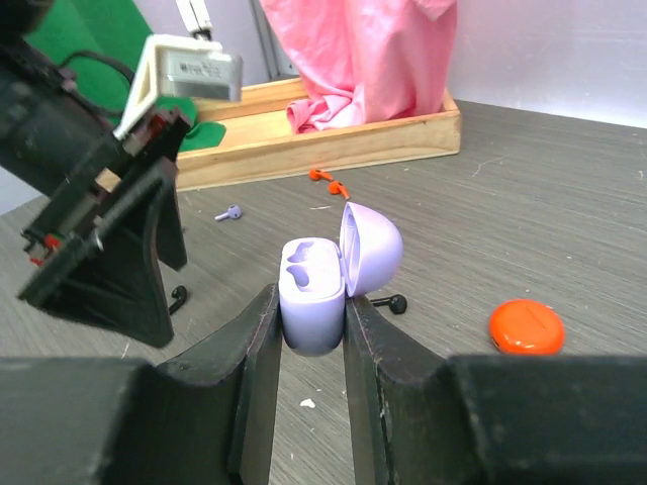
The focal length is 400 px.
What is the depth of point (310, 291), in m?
0.117
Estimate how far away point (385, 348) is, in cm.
8.7
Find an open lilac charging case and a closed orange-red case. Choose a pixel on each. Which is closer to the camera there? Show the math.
Open lilac charging case: pixel (312, 291), depth ≈ 11.7 cm
Closed orange-red case: pixel (526, 326), depth ≈ 28.0 cm
Comparison: 11.7 < 28.0
Answer: open lilac charging case
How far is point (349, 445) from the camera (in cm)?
26.0
